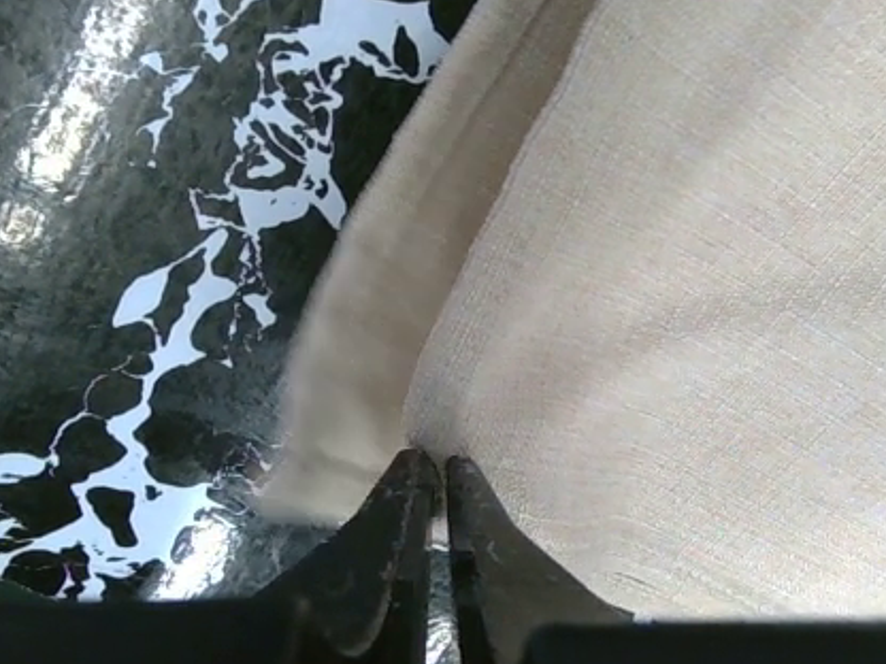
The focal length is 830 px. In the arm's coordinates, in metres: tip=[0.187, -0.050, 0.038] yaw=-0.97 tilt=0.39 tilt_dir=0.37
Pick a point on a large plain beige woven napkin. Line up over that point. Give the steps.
Large plain beige woven napkin: at (737, 243)
Where the gripper would land: (433, 398)
Gap right in the image ≈ 0.060 m
Gap up in the image ≈ 0.033 m
Image right, in the arm's axes = (cos(yaw), sin(yaw)) = (cos(-0.97), sin(-0.97)) = (0.565, -0.825)
Image up, in the arm's axes = (-sin(yaw), cos(yaw)) = (0.825, 0.565)
Move = gap right · image right + gap up · image up = 0.060 · (0.565, -0.825) + 0.033 · (0.825, 0.565) = (0.061, -0.031) m
Goal = tip + move = (0.187, -0.050) + (0.061, -0.031) = (0.248, -0.081) m
Length of the move = √(0.061² + (-0.031)²) = 0.068 m
Lined up already (within 0.02 m)? 0.068 ≥ 0.02, so no
